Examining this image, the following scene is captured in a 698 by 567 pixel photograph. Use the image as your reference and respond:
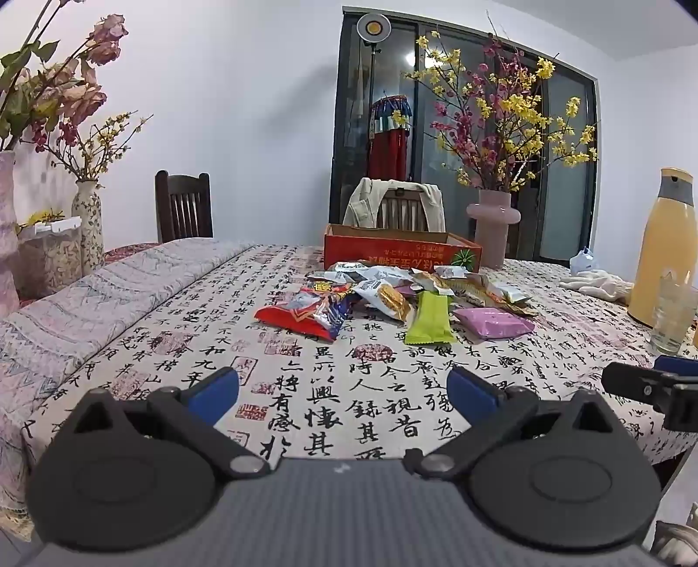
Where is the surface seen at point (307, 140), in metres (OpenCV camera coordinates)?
(-0.229, -0.957, 1.937)

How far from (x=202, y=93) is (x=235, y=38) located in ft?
1.88

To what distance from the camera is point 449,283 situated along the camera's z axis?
0.51 meters

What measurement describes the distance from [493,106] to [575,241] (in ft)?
7.73

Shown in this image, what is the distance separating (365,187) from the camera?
1.45m

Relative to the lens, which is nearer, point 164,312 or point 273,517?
point 273,517

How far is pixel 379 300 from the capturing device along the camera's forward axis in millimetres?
398

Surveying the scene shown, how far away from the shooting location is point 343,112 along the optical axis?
76.35 inches

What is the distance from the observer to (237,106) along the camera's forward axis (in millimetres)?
1577

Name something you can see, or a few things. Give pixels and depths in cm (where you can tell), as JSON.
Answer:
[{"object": "open red cardboard box", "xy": [402, 252], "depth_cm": 61.4}, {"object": "calligraphy tablecloth", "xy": [332, 393], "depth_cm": 24.7}, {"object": "purple packet", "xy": [495, 322], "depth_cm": 35.8}, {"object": "green bar", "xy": [430, 323], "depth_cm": 34.8}, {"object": "yellow thermos", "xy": [665, 244]}, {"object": "red packet", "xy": [303, 317], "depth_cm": 34.5}]

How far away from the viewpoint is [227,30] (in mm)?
1190

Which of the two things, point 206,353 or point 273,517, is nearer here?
point 273,517

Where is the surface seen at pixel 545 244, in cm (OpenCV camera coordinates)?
(166.4, -37.4, 229.0)

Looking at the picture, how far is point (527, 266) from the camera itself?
0.83m

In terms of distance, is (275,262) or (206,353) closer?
(206,353)

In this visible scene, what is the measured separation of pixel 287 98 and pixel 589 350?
211.0 centimetres

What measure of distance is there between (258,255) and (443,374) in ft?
1.81

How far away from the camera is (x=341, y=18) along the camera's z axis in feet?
5.60
